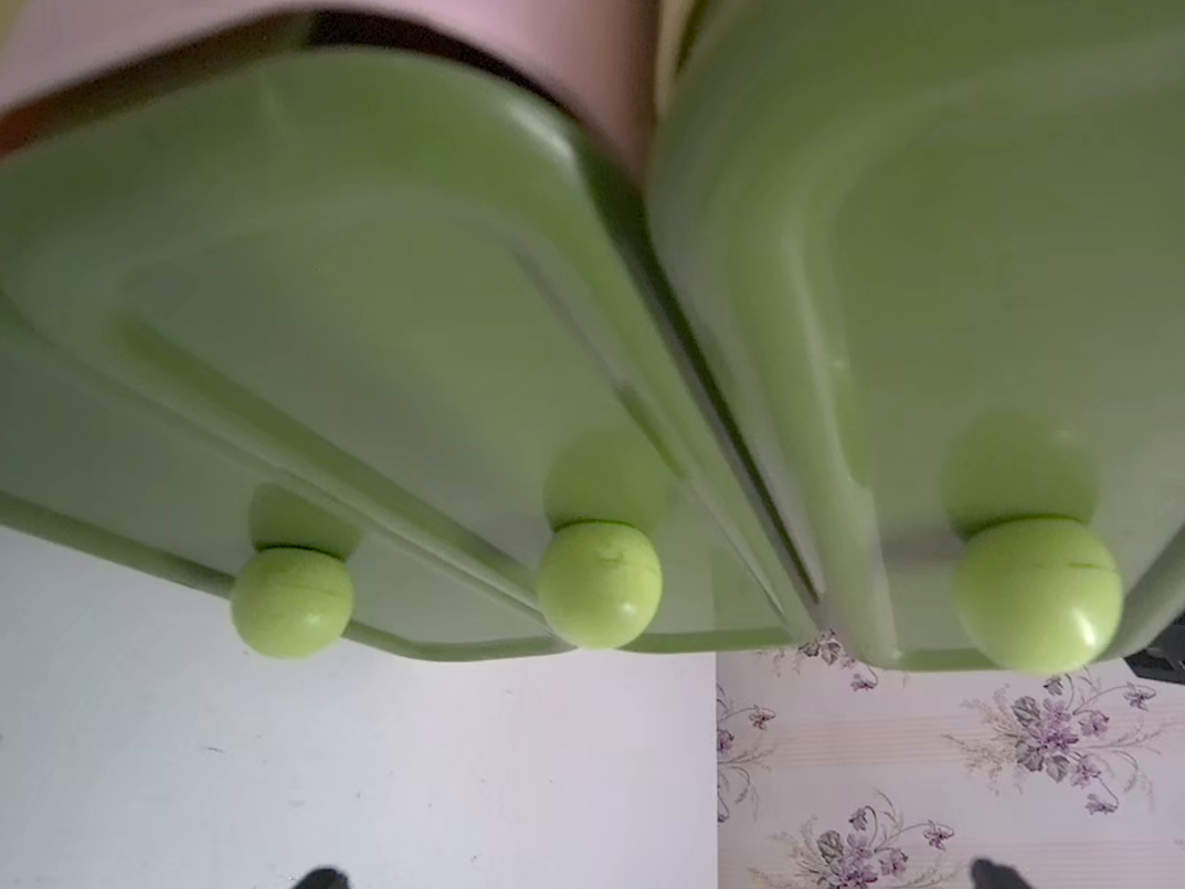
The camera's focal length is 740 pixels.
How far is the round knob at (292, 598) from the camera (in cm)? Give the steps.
Real span ≈ 1.7 cm
Edges: (292, 548), (292, 657)
Span in the image = 657 − 548 = 109 px
Depth = focal length × real span ÷ span in the image = 740 × 1.7 ÷ 109 = 11.5 cm
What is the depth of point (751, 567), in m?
0.122
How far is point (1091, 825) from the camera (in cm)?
64.2
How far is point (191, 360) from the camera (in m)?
0.073
